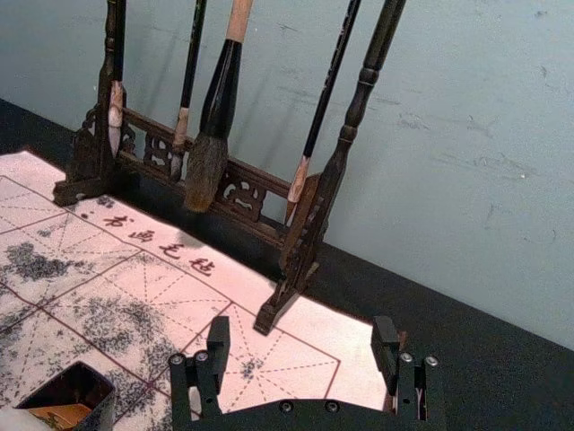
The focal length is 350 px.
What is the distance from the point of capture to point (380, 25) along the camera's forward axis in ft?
0.732

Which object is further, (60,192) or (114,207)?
(114,207)

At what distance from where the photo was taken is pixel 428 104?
34.7 cm

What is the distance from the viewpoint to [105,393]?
0.566 ft

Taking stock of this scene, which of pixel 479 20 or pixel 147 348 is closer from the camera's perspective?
pixel 147 348

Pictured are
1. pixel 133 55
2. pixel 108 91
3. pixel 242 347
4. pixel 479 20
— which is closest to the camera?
pixel 242 347

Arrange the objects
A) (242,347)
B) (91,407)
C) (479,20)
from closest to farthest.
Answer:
(91,407) → (242,347) → (479,20)

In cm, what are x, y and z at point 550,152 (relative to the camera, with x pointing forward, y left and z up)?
(32.0, -24.3, 5.8)

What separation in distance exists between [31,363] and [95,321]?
0.145 feet

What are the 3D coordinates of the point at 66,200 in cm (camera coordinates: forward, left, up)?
(36.4, 22.6, 1.6)

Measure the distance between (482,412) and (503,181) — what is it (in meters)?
0.208

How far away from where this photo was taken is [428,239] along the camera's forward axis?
1.276ft

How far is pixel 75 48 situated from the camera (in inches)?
19.31

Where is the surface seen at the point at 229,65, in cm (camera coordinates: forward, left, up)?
(26.3, 4.2, 11.2)

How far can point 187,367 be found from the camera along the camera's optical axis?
0.133 metres

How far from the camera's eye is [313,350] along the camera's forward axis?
10.96 inches

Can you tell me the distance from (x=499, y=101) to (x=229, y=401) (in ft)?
1.110

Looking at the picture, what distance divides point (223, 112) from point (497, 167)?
26.5 cm

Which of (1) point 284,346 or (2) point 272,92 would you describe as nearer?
(1) point 284,346

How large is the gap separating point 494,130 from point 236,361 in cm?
30.8

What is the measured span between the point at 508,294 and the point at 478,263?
0.147 feet

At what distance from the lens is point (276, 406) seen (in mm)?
100

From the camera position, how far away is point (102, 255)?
0.315 m
